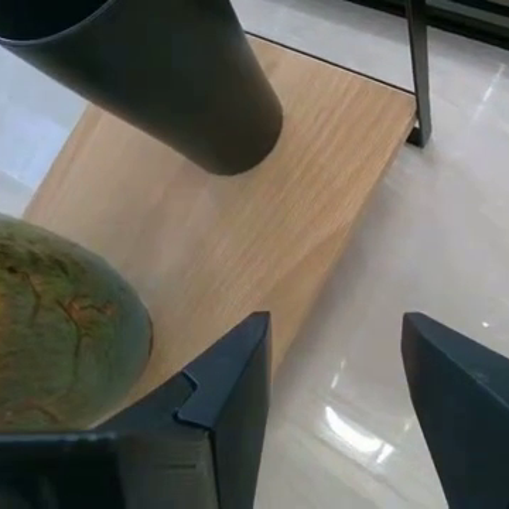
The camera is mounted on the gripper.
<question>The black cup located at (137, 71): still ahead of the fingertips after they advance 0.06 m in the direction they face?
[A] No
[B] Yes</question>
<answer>[B] Yes</answer>
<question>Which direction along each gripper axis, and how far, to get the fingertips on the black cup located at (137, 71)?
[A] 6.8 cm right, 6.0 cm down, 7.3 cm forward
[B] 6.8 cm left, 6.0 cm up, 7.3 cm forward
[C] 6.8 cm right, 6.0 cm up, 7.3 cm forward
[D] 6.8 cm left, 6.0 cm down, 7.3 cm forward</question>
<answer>[B] 6.8 cm left, 6.0 cm up, 7.3 cm forward</answer>
